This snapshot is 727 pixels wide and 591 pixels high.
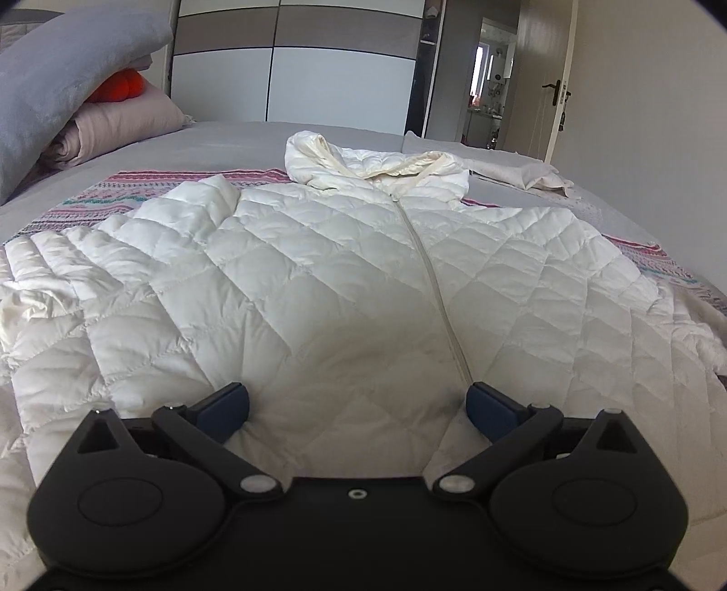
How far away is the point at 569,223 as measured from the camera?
12.14 inches

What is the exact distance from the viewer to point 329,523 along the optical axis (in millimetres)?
50

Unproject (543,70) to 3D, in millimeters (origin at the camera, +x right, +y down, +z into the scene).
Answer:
(1262, -1591, 1584)

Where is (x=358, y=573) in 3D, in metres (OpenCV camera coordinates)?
(0.000, 0.039, 0.038)

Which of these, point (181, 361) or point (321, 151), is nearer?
point (181, 361)

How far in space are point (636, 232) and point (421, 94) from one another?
162.6cm

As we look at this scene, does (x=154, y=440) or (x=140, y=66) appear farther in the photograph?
(x=140, y=66)

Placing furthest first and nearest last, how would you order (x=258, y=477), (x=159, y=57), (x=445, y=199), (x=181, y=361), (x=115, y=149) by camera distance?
(x=159, y=57), (x=115, y=149), (x=445, y=199), (x=181, y=361), (x=258, y=477)

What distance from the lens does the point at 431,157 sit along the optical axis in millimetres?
406

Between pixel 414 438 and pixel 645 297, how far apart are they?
27.1cm

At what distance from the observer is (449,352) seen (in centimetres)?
16.4

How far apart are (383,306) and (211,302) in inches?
3.73

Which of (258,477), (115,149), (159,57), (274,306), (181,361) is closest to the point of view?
(258,477)

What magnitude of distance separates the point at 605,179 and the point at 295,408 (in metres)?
1.920

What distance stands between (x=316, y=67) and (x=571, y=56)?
1.589 metres

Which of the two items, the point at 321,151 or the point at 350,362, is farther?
the point at 321,151

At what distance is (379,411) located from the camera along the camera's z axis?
0.133 meters

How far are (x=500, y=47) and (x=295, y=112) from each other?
11.407ft

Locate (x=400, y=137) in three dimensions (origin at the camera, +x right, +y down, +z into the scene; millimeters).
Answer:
(166, -622, 1122)

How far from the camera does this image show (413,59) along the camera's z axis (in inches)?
62.46

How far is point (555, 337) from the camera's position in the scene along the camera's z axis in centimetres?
17.5

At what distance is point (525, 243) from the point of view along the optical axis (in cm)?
30.9

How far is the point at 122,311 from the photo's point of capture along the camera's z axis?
15.2 centimetres
